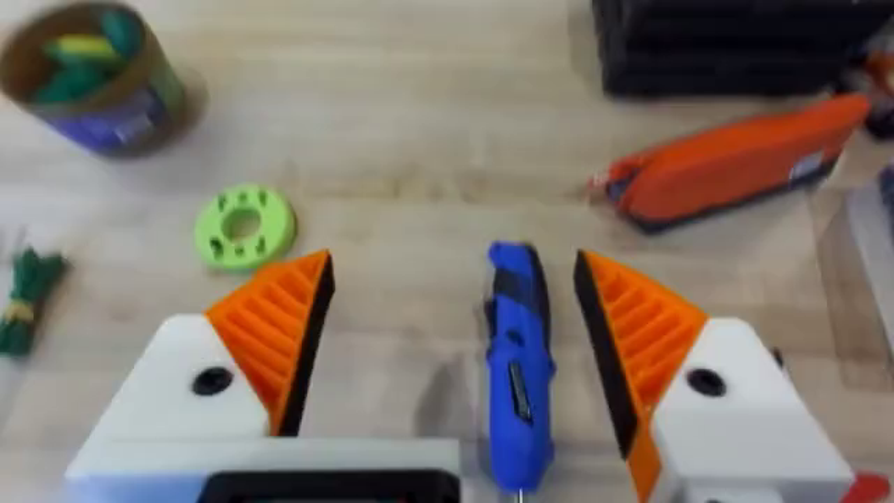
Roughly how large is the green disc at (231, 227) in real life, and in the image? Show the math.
Actual size: about 9.1 cm
Opposite edges: (196, 227), (295, 227)
Size in the image = 295 - 196 = 99 px
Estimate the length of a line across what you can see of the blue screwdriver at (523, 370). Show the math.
Actual size: about 5.1 cm
Opposite edges: (491, 372), (554, 370)
Size in the image = sqrt((554 - 491)^2 + (372 - 370)^2) = 63 px
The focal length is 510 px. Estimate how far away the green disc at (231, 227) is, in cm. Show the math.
Distance = focal length * actual size / size in the image = 510 * 9.1 / 99 = 46.9 cm
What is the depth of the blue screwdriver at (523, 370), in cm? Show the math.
Distance = focal length * actual size / size in the image = 510 * 5.1 / 63 = 41.3 cm
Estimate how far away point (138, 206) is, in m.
0.51
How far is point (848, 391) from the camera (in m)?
0.42
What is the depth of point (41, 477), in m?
0.41
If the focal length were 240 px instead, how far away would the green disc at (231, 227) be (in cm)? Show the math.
Distance = focal length * actual size / size in the image = 240 * 9.1 / 99 = 22.1 cm
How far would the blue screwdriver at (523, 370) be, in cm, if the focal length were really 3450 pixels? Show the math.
Distance = focal length * actual size / size in the image = 3450 * 5.1 / 63 = 279.3 cm
